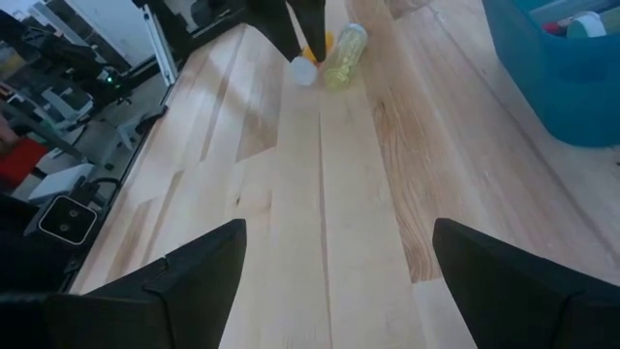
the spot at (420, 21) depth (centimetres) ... 28.7
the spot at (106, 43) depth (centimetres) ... 318.5
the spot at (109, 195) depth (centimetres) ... 39.1
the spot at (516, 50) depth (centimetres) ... 15.8
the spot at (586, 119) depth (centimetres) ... 13.5
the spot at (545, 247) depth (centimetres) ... 13.4
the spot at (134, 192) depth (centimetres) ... 36.6
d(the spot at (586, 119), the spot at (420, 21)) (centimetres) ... 19.3
